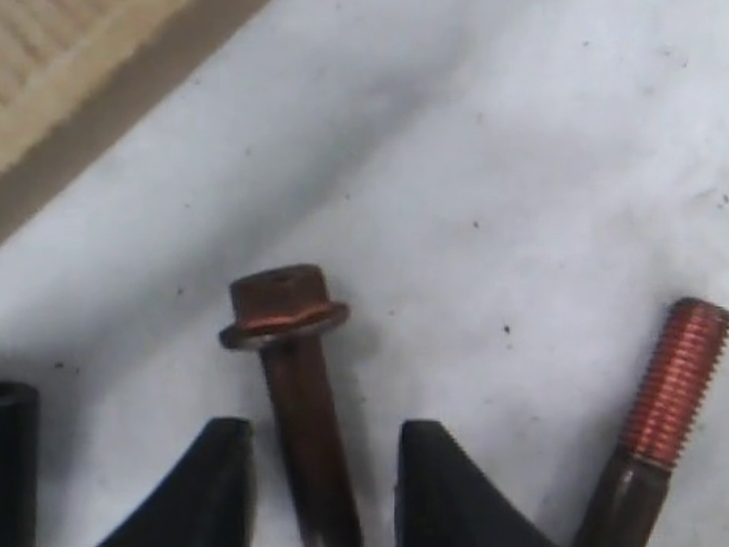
viewer distance to the point at <5, 153> - 8 centimetres
Euclidean the point at <5, 153>–the point at <476, 486> - 7 centimetres
depth reading for the point at <476, 486> - 10 centimetres
estimated depth of the point at <632, 181> - 13 centimetres
the point at <192, 283>–the point at <632, 181> distance - 8 centimetres
measured depth of the point at <530, 321> - 13 centimetres
dist the point at <211, 305> to the point at <80, 533> - 4 centimetres
viewer distance to the point at <211, 305> - 13 centimetres
